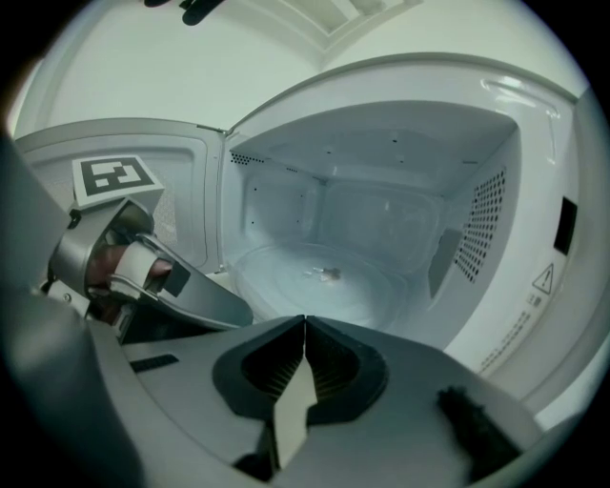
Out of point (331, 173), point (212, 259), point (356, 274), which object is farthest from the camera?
point (331, 173)

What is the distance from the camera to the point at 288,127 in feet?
0.328

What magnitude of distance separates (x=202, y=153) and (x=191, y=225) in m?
0.107

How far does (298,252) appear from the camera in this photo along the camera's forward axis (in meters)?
0.319

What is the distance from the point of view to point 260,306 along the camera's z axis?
6.59 inches

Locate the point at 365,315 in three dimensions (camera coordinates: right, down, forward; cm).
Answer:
(7.3, 8.6, 16.3)

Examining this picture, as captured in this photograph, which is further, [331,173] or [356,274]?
[331,173]

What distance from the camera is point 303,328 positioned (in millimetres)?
99

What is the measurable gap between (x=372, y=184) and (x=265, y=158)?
0.230 metres

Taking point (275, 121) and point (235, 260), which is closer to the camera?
point (275, 121)

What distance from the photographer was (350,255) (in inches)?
13.21

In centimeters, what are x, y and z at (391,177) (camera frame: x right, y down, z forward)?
(15.8, -13.0, 23.3)

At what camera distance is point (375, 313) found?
6.57 inches

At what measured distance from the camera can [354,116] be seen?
0.068m

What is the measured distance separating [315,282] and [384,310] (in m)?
0.110

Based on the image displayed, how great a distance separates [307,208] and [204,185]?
0.250 metres

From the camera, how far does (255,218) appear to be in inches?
10.75

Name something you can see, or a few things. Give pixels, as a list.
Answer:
- warning triangle (544, 278)
- microwave (572, 325)
